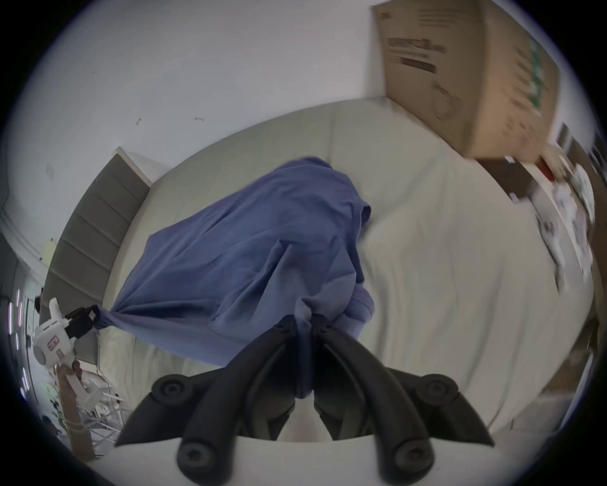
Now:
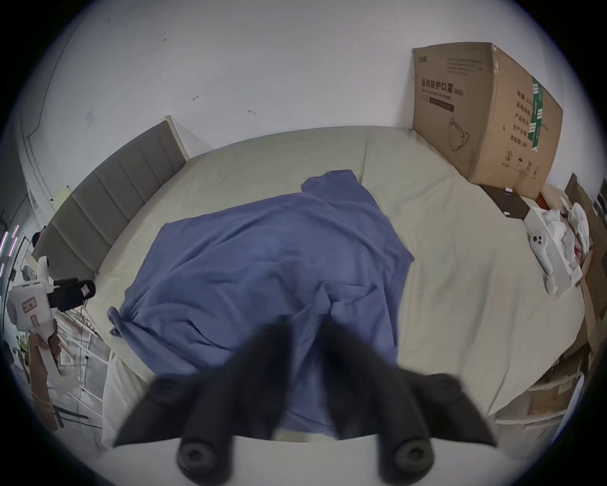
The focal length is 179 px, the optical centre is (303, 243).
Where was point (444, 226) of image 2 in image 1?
[441, 243]
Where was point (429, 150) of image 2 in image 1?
[409, 121]
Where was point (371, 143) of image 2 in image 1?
[338, 126]
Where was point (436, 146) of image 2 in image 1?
[417, 114]
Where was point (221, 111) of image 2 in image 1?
[168, 127]
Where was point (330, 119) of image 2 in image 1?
[288, 104]
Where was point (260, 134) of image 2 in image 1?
[215, 140]
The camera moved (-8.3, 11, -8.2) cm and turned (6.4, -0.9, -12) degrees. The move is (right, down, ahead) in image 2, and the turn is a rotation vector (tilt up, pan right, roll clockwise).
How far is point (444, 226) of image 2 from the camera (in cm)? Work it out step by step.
Match in image 1: (441, 243)
Lens distortion: too large to triangulate
Estimated depth ≈ 31.0 cm
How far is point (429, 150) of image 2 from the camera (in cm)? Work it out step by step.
Match in image 1: (409, 121)
Lens distortion: too large to triangulate
Estimated depth ≈ 56.0 cm
